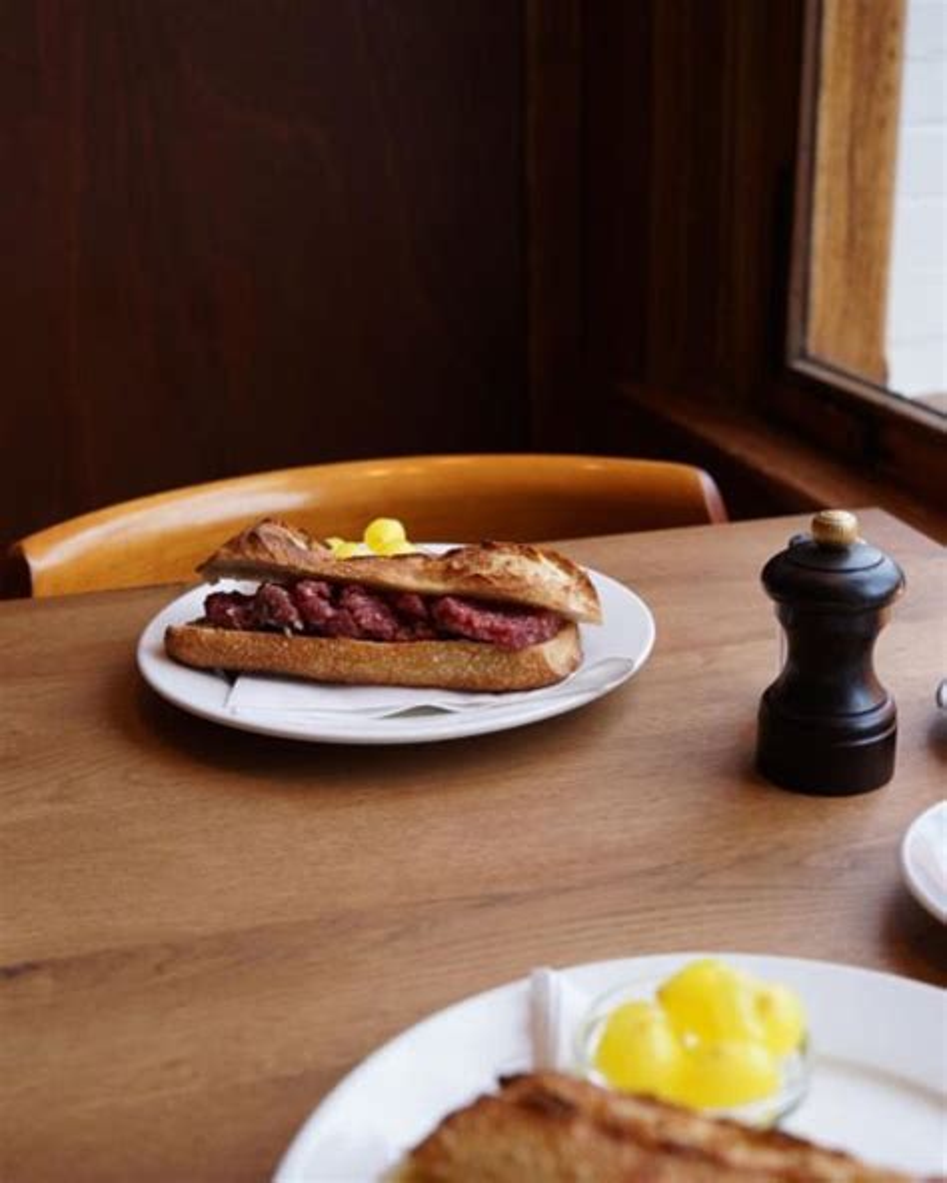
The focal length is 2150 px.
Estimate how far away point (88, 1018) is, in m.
0.80
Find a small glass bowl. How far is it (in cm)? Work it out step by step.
Location: (738, 1112)
Endpoints: (582, 1022), (802, 1100)
Apparent span = sqrt((802 - 582)^2 + (1100 - 1022)^2) = 233 px
Physical span: about 7.6 cm
Depth = focal length * physical span / apparent span = 2150 * 7.6 / 233 = 70.1 cm
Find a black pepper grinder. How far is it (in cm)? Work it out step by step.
Location: (830, 664)
Endpoints: (826, 796), (836, 510)
Apparent span = sqrt((836 - 826)^2 + (796 - 510)^2) = 286 px
Physical span: about 12.4 cm
Depth = focal length * physical span / apparent span = 2150 * 12.4 / 286 = 93.2 cm
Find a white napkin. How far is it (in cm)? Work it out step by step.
Location: (402, 698)
Endpoints: (226, 706), (630, 670)
Apparent span = sqrt((630 - 226)^2 + (706 - 670)^2) = 406 px
Physical span: about 18.9 cm
Depth = focal length * physical span / apparent span = 2150 * 18.9 / 406 = 100.1 cm
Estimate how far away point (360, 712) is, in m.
0.99
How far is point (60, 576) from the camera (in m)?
1.30
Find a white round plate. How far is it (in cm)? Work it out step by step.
Location: (410, 728)
Endpoints: (158, 692), (646, 660)
Apparent span = sqrt((646 - 158)^2 + (692 - 660)^2) = 489 px
Physical span: about 23.0 cm
Depth = focal length * physical span / apparent span = 2150 * 23.0 / 489 = 101.1 cm
